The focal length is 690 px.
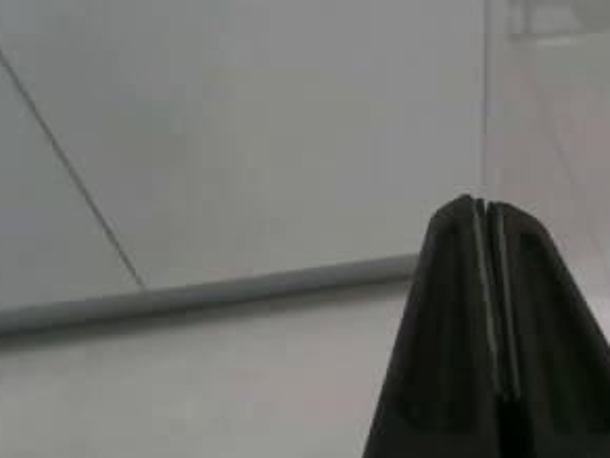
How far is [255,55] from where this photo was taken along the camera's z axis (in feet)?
1.789

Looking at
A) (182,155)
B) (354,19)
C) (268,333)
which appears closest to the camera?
(354,19)

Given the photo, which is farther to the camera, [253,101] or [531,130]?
[531,130]

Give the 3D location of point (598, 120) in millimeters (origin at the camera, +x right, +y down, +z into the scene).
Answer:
(435, -163, 943)

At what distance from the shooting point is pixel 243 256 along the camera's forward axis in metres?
0.726

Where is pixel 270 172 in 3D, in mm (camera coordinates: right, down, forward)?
(-28, -52, 636)

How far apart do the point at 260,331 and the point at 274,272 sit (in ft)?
0.378

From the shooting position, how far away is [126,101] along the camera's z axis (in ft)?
1.909

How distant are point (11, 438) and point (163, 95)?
1.533 feet

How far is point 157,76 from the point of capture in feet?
1.843

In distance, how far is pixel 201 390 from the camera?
31.41 inches

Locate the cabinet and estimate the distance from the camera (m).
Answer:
(186, 78), 0.563 m

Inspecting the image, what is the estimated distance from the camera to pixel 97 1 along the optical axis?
0.516 metres

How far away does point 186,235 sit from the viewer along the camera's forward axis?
70.6 centimetres

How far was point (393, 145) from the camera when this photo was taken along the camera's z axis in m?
0.609

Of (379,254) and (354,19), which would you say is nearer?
(354,19)

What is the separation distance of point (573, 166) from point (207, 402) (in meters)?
0.567

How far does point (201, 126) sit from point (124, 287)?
0.830 feet
